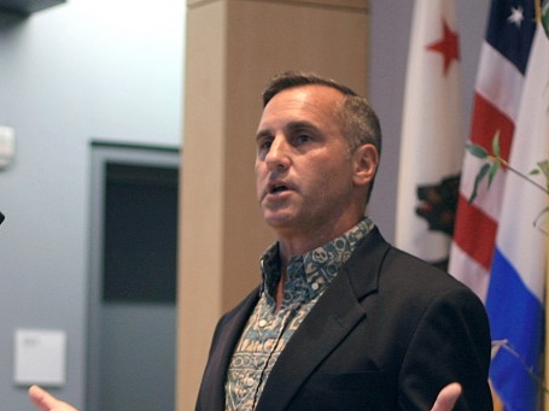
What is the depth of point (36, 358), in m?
6.02
